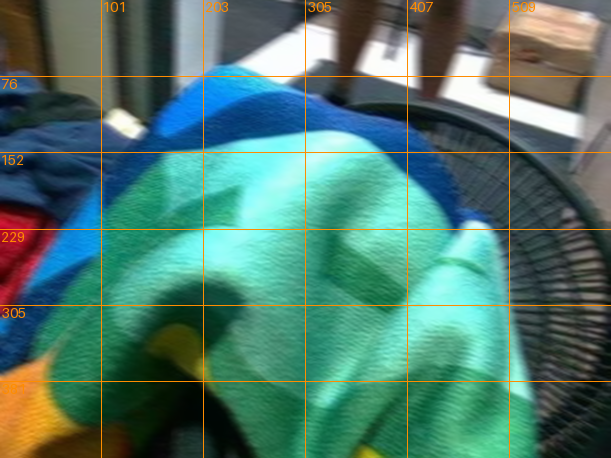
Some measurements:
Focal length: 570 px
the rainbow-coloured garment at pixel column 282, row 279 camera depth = 6.3 cm
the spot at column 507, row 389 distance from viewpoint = 6.9 cm
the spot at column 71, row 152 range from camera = 45.0 cm
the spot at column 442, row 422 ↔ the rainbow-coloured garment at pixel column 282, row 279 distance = 2.4 cm
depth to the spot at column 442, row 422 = 6.6 cm
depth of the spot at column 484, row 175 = 38.5 cm
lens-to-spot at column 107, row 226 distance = 7.6 cm
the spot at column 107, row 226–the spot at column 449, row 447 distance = 5.0 cm
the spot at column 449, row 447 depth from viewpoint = 6.5 cm
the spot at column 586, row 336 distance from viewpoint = 39.0 cm
